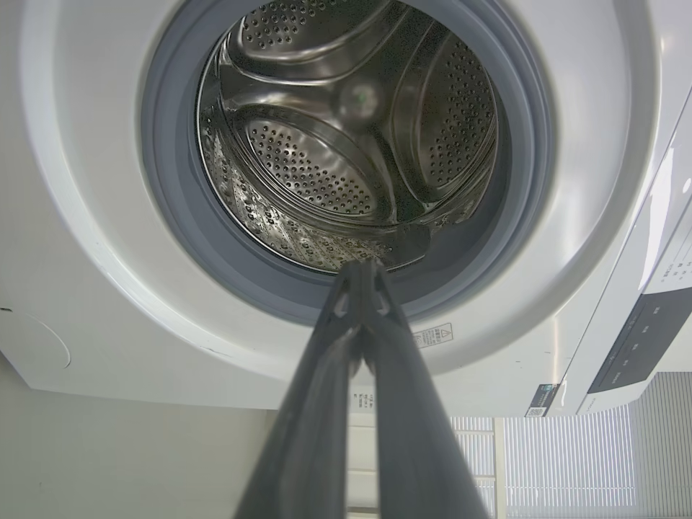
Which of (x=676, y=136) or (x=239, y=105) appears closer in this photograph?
(x=676, y=136)

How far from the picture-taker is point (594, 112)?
25.3cm

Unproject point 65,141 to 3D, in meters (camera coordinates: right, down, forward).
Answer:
(-0.239, -0.100, 0.308)

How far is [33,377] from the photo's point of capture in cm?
48.6

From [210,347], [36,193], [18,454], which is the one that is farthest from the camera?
[18,454]

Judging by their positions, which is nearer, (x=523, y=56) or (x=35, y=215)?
(x=523, y=56)

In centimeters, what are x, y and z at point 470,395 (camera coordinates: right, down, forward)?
(14.8, 16.2, 41.8)

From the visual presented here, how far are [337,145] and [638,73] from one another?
512 mm

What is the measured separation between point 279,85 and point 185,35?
1.312ft

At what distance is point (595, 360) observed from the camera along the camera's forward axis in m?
0.376

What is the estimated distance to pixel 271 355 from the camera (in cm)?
43.4

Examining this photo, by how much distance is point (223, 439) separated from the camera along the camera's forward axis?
1.161m

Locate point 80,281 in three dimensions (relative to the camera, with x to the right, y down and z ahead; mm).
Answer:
(-270, 22, 374)

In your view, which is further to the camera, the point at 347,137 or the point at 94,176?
the point at 347,137

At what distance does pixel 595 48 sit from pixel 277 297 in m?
0.349

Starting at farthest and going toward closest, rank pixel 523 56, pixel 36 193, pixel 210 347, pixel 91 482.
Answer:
1. pixel 91 482
2. pixel 210 347
3. pixel 36 193
4. pixel 523 56

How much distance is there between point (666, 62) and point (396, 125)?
45.7cm

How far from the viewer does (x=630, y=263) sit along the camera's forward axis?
30.4 centimetres

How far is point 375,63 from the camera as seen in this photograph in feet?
1.909

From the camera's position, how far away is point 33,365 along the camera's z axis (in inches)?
18.52

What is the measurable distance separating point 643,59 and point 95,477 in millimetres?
957

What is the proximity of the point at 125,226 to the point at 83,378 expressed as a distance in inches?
9.98

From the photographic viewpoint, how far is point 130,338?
416mm
